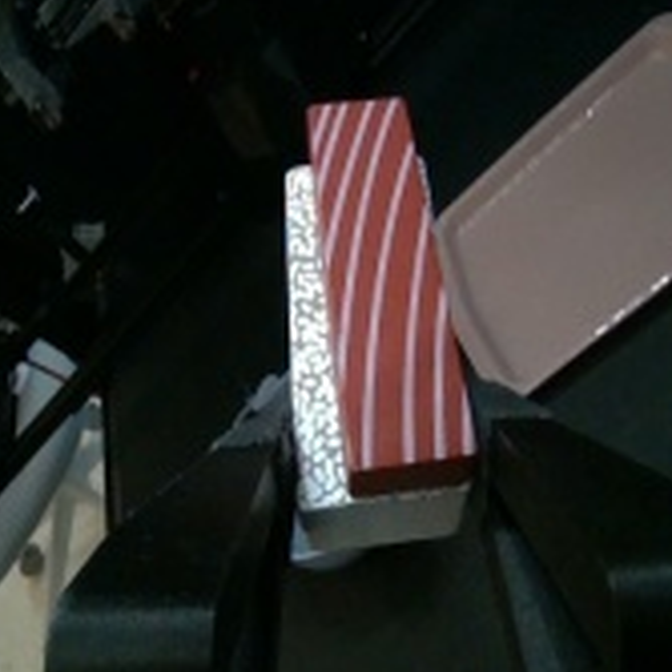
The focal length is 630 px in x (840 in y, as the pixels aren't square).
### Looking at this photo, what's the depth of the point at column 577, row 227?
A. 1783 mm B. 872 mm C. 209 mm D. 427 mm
D.

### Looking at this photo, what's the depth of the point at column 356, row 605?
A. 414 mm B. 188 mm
A.

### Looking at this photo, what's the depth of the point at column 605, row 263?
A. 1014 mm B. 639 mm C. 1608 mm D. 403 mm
D.

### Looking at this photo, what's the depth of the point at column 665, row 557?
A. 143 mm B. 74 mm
B.

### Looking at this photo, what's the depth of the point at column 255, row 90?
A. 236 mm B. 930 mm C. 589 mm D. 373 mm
C.

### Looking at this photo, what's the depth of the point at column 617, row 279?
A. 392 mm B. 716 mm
A.

